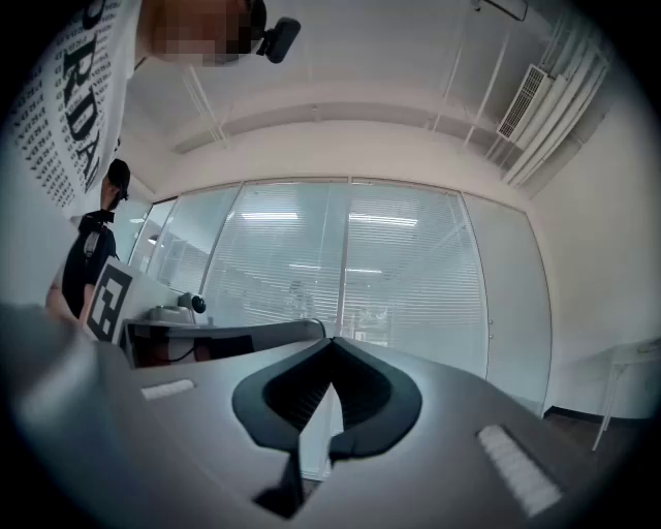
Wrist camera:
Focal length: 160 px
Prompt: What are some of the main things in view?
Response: Two people, glass panels, blinds, a black-and-white marker, a wall unit with a vent

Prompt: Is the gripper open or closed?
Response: The gripper looks closed or nearly so, with its dark fingers meeting at the tip.

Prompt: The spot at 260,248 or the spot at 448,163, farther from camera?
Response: The spot at 448,163 lies farther out.

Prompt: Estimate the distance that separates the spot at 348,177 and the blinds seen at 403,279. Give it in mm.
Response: Around 835 millimeters, point to point.

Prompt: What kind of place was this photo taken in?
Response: An indoor room with white walls and glass partitions

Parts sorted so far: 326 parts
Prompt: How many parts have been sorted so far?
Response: 326 parts

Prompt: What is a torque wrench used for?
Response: It is used to tighten a bolt or nut to a set torque.

